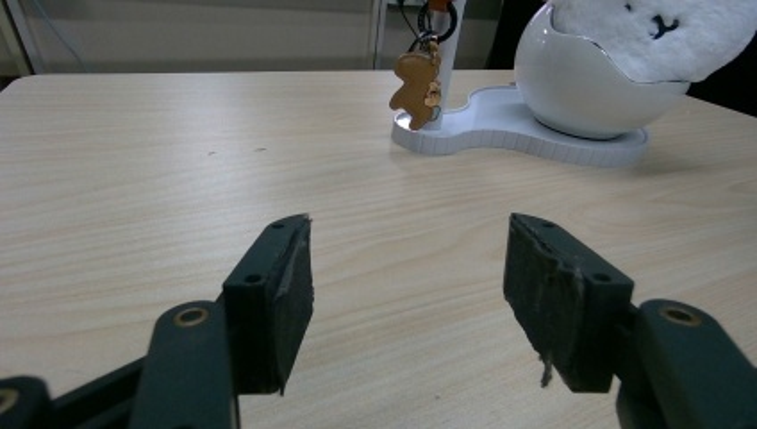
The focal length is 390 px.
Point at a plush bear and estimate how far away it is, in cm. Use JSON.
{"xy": [668, 40], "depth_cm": 28.3}
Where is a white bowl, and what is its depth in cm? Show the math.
Position in the image: (582, 97)
Edges: (518, 48), (649, 122)
Apparent size = √((649 − 518)² + (122 − 48)²) = 150 px
Real size ≈ 11.8 cm
Distance = focal length × real size / apparent size = 390 × 11.8 / 150 = 30.7 cm
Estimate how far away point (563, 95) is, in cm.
29.7
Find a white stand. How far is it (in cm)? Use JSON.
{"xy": [495, 122], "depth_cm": 33.3}
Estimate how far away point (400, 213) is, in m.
0.228
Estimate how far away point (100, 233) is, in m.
0.185
